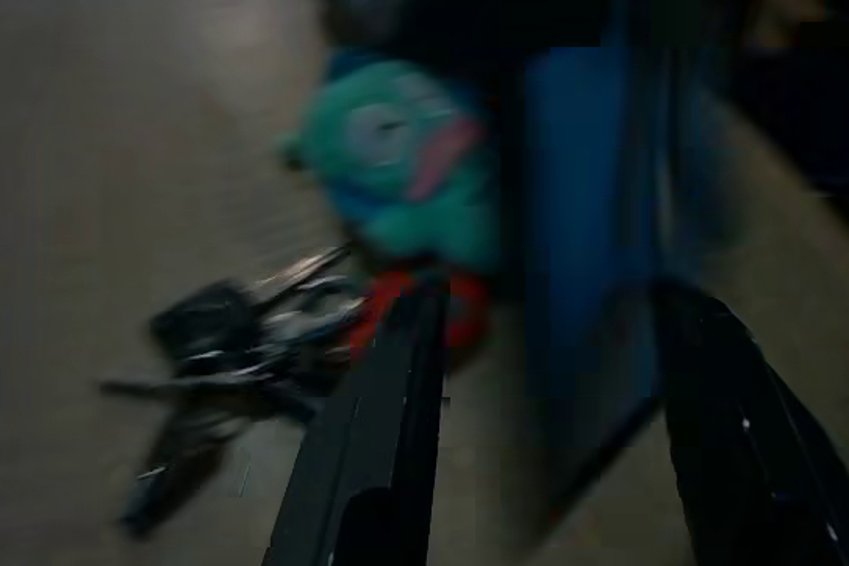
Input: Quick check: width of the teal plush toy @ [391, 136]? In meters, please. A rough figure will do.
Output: 0.08
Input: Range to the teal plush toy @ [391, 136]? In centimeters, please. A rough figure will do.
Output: 24
